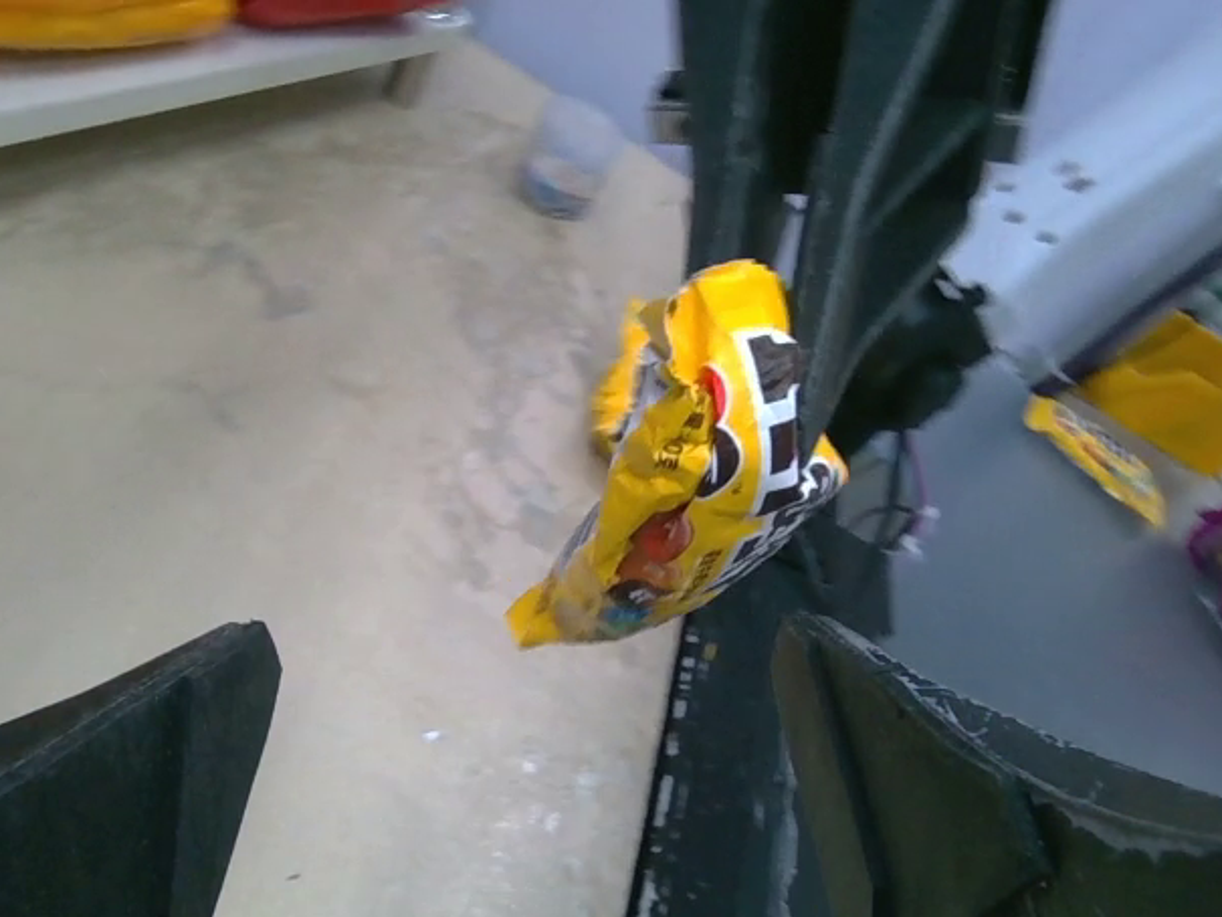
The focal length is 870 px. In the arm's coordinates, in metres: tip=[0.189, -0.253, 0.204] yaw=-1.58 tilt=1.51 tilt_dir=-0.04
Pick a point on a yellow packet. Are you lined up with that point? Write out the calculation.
Yellow packet: pixel (711, 493)
Spot straight below the gripper: (295, 902)
Offset right in the image: about 0.013 m
Offset up in the image: about 0.008 m
Image right, in the arm's axes = (cos(yaw), sin(yaw)) = (cos(-1.58), sin(-1.58)) = (-0.009, -1.000)
Image up, in the arm's axes = (-sin(yaw), cos(yaw)) = (1.000, -0.009)
Move = offset right * image right + offset up * image up = 0.013 * (-0.009, -1.000) + 0.008 * (1.000, -0.009) = (0.008, -0.013) m
New position = tip + move = (0.189, -0.253) + (0.008, -0.013) = (0.197, -0.266) m
Length of the move = sqrt(0.008^2 + (-0.013)^2) = 0.015 m
Lined up (within 0.02 m)? 0.015 < 0.02, so yes
